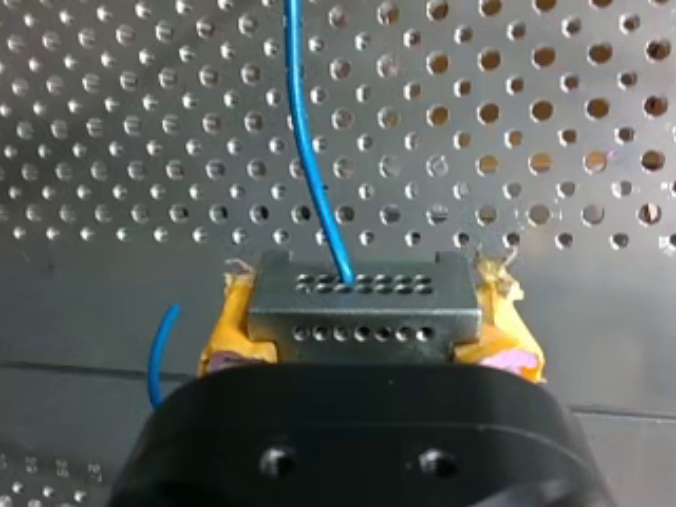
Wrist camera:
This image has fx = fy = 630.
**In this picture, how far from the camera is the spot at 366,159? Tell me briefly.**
The camera sees the spot at 366,159 at a depth of 0.290 m.

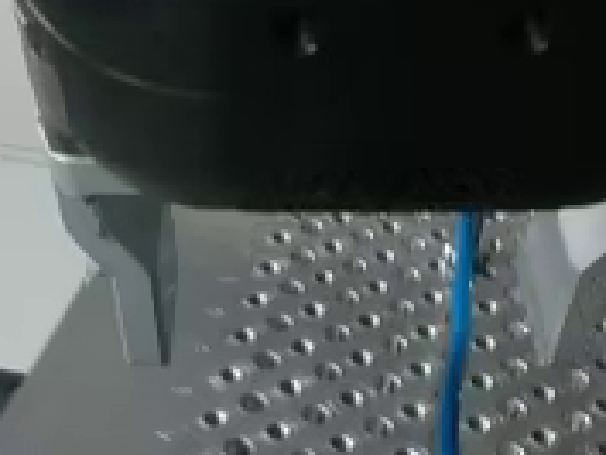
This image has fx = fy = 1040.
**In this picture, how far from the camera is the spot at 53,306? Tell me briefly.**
The camera sees the spot at 53,306 at a depth of 1.397 m.

